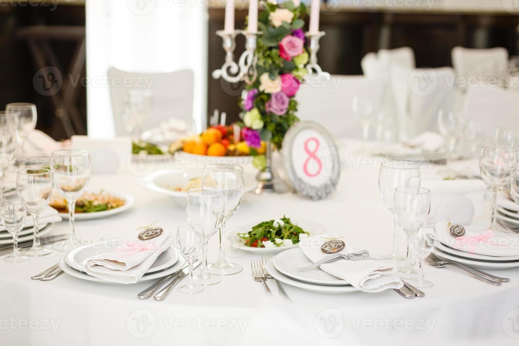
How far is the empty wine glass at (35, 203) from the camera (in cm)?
122.6
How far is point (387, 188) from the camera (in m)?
1.244
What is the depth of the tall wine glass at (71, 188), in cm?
129.7
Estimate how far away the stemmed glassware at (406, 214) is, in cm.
111.6
